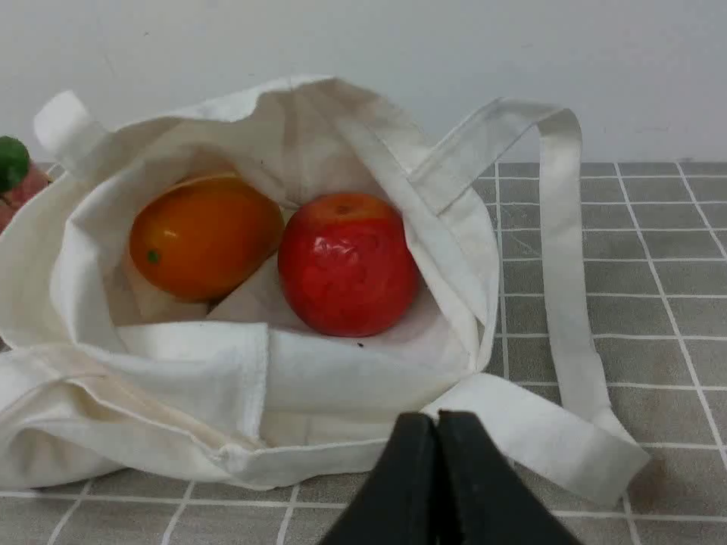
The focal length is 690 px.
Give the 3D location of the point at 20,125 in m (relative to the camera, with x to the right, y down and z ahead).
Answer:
(-0.300, -0.129, 0.632)

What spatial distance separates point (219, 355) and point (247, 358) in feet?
0.04

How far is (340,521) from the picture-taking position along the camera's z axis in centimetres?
8.2

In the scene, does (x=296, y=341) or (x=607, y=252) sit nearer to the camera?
(x=296, y=341)

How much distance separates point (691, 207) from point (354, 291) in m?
0.30

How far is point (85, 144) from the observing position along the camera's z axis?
32.9cm

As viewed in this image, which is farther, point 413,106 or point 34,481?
point 413,106

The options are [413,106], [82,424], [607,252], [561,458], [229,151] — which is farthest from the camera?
[413,106]

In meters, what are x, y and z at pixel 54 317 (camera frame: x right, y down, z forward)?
(-0.137, 0.020, 0.319)

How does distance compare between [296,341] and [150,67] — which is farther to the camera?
[150,67]

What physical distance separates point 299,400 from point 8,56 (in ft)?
1.50

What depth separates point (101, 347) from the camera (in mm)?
291

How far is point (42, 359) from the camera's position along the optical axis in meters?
0.30

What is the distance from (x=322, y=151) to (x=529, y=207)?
20.7 cm

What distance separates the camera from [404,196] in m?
0.37

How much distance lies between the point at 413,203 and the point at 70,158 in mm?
166

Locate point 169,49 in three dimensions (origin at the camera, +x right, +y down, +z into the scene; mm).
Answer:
(-156, -180, 573)

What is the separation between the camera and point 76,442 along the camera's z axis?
0.31 m

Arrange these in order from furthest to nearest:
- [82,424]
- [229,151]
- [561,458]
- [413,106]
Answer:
[413,106], [229,151], [82,424], [561,458]

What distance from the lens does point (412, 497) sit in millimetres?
86

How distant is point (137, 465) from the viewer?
0.32 metres

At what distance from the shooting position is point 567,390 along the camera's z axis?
337mm

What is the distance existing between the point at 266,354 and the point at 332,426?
0.05 metres
